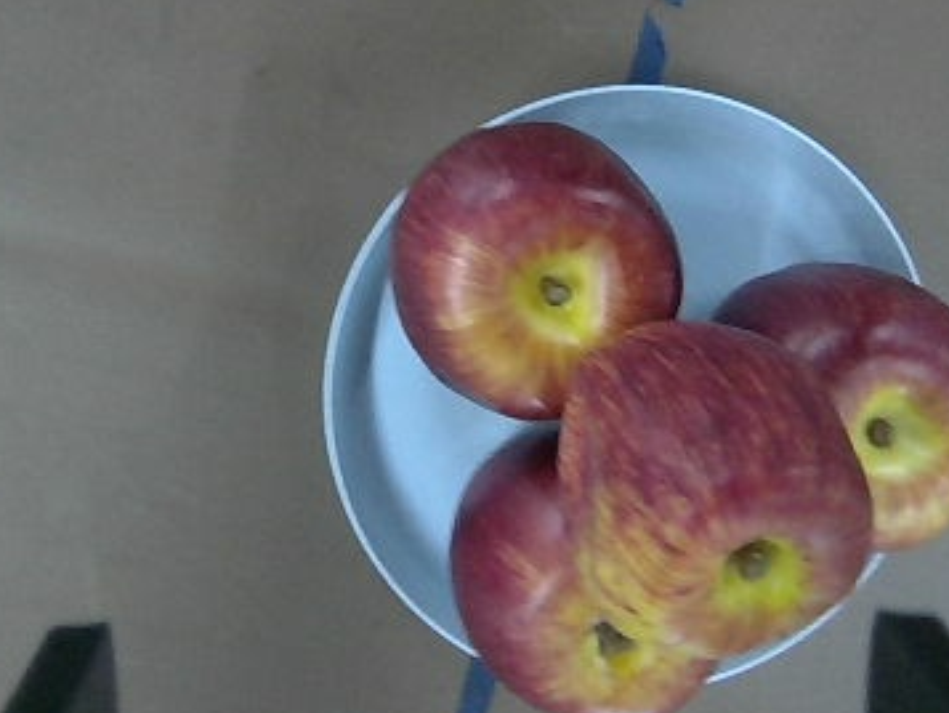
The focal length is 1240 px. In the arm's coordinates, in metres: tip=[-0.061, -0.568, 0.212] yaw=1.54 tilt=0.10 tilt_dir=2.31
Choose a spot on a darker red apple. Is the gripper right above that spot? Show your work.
Darker red apple: pixel (543, 637)
Spot straight below the gripper: (389, 372)
Gap right in the picture ≈ 0.035 m
Gap up in the picture ≈ -0.060 m
Picture right, in the arm's axes = (cos(yaw), sin(yaw)) = (cos(1.54), sin(1.54)) = (0.031, 1.000)
Picture up, in the arm's axes = (-sin(yaw), cos(yaw)) = (-1.000, 0.031)
Move = gap right × picture right + gap up × picture up = 0.035 × (0.031, 1.000) + (-0.060) × (-1.000, 0.031) = (0.061, 0.033) m
Target = tip + move = (-0.061, -0.568) + (0.061, 0.033) = (0.000, -0.535) m
Distance to move = √(0.061² + 0.033²) = 0.069 m
Lined up (within 0.02 m)? 0.069 ≥ 0.02, so no
